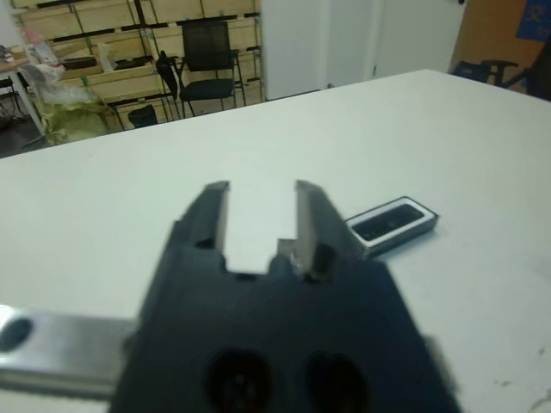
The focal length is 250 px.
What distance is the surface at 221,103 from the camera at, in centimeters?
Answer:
275.1 cm
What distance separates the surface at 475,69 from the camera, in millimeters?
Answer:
1174 mm
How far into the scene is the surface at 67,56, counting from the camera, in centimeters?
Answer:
230.0 cm
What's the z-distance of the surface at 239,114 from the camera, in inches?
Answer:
27.0 in
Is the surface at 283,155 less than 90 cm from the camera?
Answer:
yep
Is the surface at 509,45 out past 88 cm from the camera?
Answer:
yep
